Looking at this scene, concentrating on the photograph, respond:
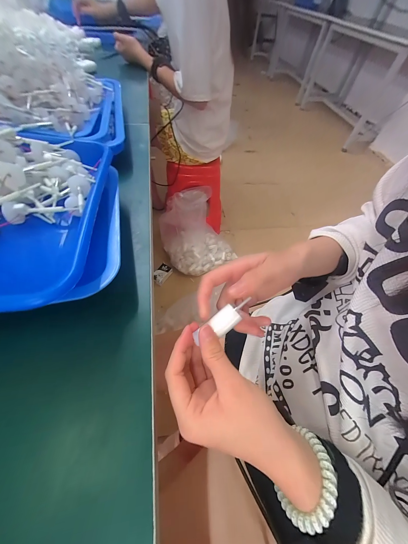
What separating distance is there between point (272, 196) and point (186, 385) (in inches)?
75.22

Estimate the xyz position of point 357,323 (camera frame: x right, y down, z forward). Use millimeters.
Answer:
(153, 51, 197)

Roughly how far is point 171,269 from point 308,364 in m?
0.88

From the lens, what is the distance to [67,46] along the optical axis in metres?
0.62

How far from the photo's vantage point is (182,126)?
0.82 metres

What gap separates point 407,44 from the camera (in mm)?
1480

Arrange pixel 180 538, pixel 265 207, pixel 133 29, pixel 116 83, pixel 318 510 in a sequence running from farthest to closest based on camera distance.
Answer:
pixel 265 207, pixel 133 29, pixel 116 83, pixel 180 538, pixel 318 510

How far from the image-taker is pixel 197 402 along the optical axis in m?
0.16

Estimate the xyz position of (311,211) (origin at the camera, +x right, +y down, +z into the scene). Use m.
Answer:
(1.027, -0.578, 1.900)

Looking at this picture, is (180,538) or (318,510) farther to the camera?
(180,538)

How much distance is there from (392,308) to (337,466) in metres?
0.14

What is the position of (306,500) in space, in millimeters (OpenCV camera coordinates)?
(71, 158, 137)

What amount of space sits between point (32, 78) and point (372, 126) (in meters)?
2.71

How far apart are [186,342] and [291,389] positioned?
0.19m

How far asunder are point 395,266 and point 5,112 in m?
0.51

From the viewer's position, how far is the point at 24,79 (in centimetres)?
28.9

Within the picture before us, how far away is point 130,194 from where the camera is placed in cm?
31.6

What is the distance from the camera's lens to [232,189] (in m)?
1.59

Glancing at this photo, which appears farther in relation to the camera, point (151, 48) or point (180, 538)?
point (151, 48)

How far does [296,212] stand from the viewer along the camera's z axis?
186.9cm

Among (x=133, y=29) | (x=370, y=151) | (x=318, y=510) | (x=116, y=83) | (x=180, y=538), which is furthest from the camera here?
(x=370, y=151)

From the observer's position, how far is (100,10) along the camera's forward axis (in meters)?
0.78

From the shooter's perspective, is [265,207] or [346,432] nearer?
[346,432]
